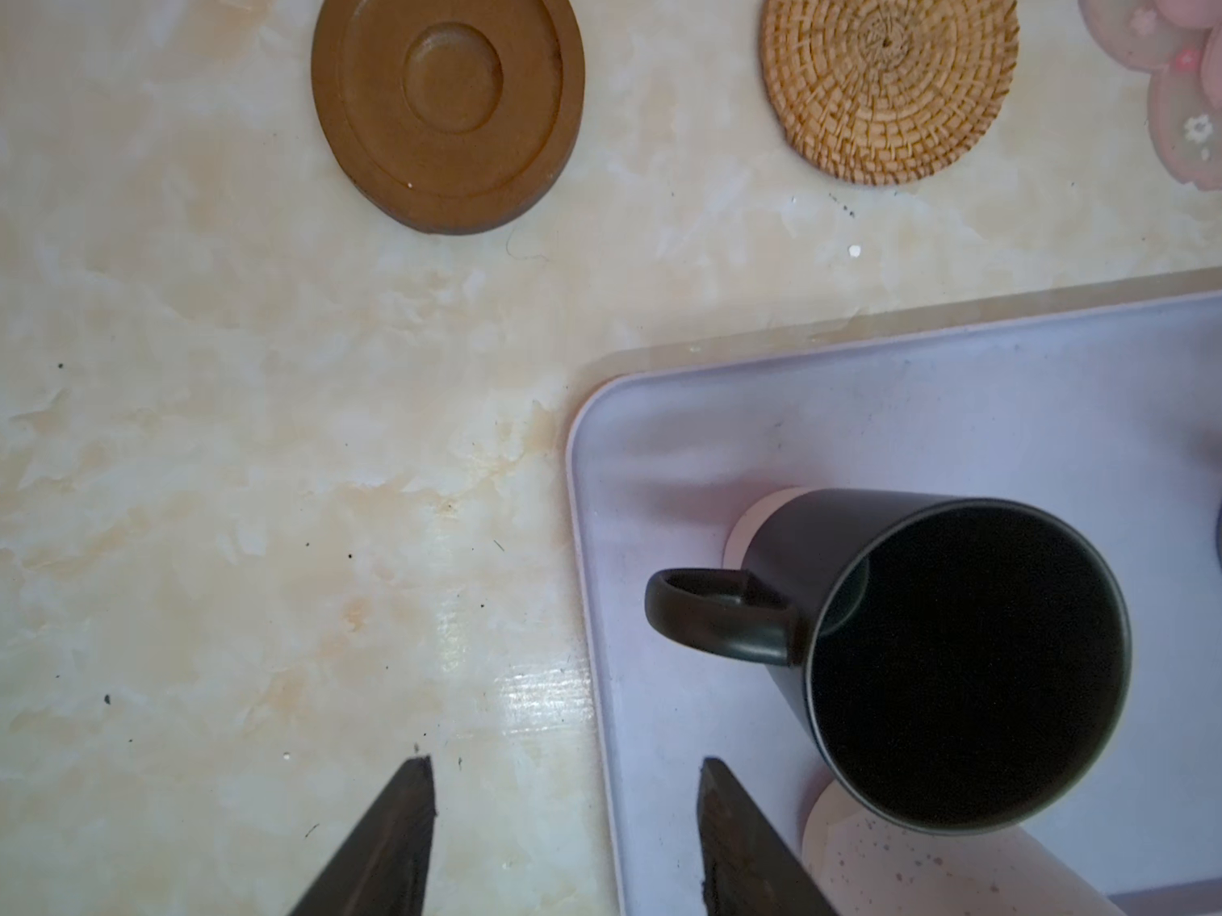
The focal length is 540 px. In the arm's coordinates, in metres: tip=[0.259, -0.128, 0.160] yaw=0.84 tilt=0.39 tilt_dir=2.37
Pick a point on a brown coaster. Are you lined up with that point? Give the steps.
Brown coaster: at (449, 85)
Spot straight below the gripper: (552, 565)
Gap right in the picture ≈ -0.042 m
Gap up in the picture ≈ 0.189 m
Picture right, in the arm's axes = (cos(yaw), sin(yaw)) = (cos(0.84), sin(0.84)) = (0.667, 0.745)
Picture up, in the arm's axes = (-sin(yaw), cos(yaw)) = (-0.745, 0.667)
Move = gap right × picture right + gap up × picture up = -0.042 × (0.667, 0.745) + 0.189 × (-0.745, 0.667) = (-0.169, 0.095) m
Goal = tip + move = (0.259, -0.128) + (-0.169, 0.095) = (0.090, -0.033) m
Length of the move = √((-0.169)² + 0.095²) = 0.194 m
Lined up (within 0.02 m)? 0.194 ≥ 0.02, so no
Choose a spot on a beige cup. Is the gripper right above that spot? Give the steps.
Beige cup: at (943, 902)
Spot straight below the gripper: (552, 565)
Gap right in the picture ≈ 0.128 m
Gap up in the picture ≈ -0.086 m
Picture right, in the arm's axes = (cos(yaw), sin(yaw)) = (cos(0.84), sin(0.84)) = (0.667, 0.745)
Picture up, in the arm's axes = (-sin(yaw), cos(yaw)) = (-0.745, 0.667)
Move = gap right × picture right + gap up × picture up = 0.128 × (0.667, 0.745) + (-0.086) × (-0.745, 0.667) = (0.149, 0.038) m
Goal = tip + move = (0.259, -0.128) + (0.149, 0.038) = (0.408, -0.090) m
Length of the move = √(0.149² + 0.038²) = 0.154 m
Lined up (within 0.02 m)? 0.154 ≥ 0.02, so no
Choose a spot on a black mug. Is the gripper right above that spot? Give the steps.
Black mug: at (987, 714)
Spot straight below the gripper: (552, 565)
Gap right in the picture ≈ 0.137 m
Gap up in the picture ≈ -0.026 m
Picture right, in the arm's axes = (cos(yaw), sin(yaw)) = (cos(0.84), sin(0.84)) = (0.667, 0.745)
Picture up, in the arm's axes = (-sin(yaw), cos(yaw)) = (-0.745, 0.667)
Move = gap right × picture right + gap up × picture up = 0.137 × (0.667, 0.745) + (-0.026) × (-0.745, 0.667) = (0.111, 0.085) m
Goal = tip + move = (0.259, -0.128) + (0.111, 0.085) = (0.370, -0.043) m
Length of the move = √(0.111² + 0.085²) = 0.140 m
Lined up (within 0.02 m)? 0.140 ≥ 0.02, so no
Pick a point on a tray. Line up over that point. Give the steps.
Tray: at (1105, 415)
Spot straight below the gripper: (552, 565)
Gap right in the picture ≈ 0.249 m
Gap up in the picture ≈ 0.064 m
Picture right, in the arm's axes = (cos(yaw), sin(yaw)) = (cos(0.84), sin(0.84)) = (0.667, 0.745)
Picture up, in the arm's axes = (-sin(yaw), cos(yaw)) = (-0.745, 0.667)
Move = gap right × picture right + gap up × picture up = 0.249 × (0.667, 0.745) + 0.064 × (-0.745, 0.667) = (0.118, 0.228) m
Goal = tip + move = (0.259, -0.128) + (0.118, 0.228) = (0.377, 0.100) m
Length of the move = √(0.118² + 0.228²) = 0.257 m
Lined up before the move (within 0.02 m)? 0.257 ≥ 0.02, so no
